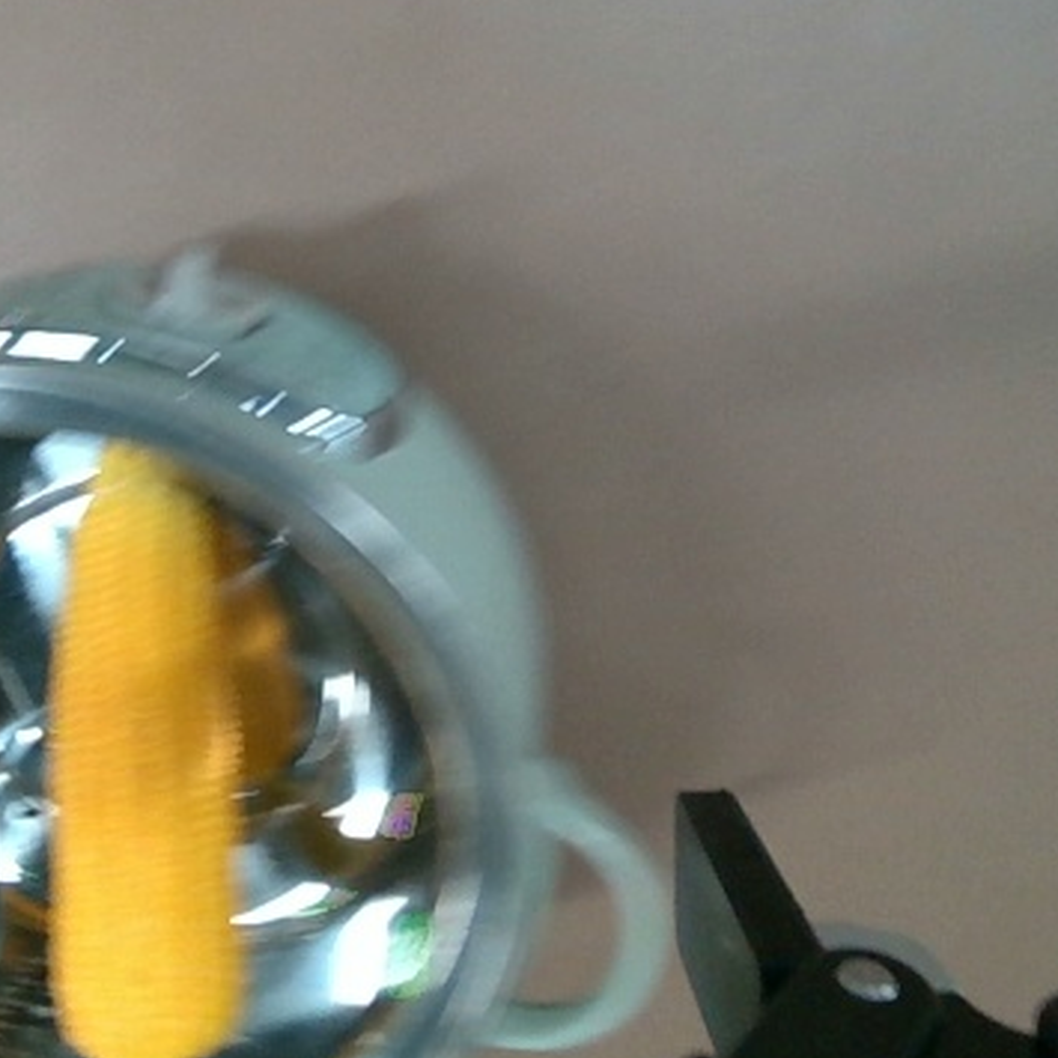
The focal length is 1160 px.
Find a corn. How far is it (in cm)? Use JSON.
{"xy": [144, 773], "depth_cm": 29.9}
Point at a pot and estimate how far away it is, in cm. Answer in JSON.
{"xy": [415, 567], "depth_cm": 25.3}
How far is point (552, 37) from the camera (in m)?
0.36
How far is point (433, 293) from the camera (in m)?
0.38
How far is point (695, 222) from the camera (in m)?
0.36
